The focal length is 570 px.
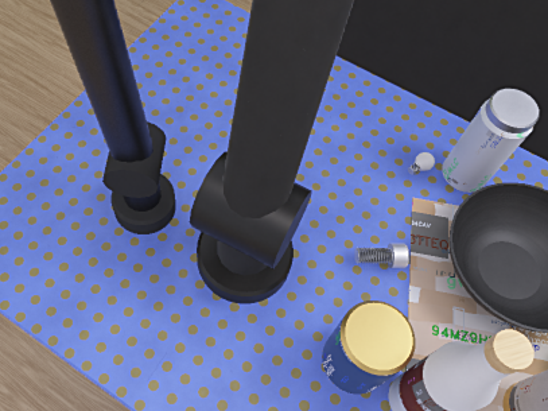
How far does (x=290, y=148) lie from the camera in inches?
18.46

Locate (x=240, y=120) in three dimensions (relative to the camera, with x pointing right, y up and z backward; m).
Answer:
(-0.029, 0.070, -0.461)

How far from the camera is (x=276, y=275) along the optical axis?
665 mm

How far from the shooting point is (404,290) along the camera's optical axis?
0.712m

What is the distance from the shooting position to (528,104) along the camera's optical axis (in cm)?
67.1

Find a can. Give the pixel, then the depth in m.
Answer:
(368,346), 0.561 m

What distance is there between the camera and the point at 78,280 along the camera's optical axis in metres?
0.671

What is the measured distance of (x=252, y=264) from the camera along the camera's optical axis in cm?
63.5

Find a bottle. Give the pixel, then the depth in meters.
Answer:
(457, 379), 0.500 meters

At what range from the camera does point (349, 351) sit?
55.8 cm

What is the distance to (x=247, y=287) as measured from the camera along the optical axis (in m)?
0.654
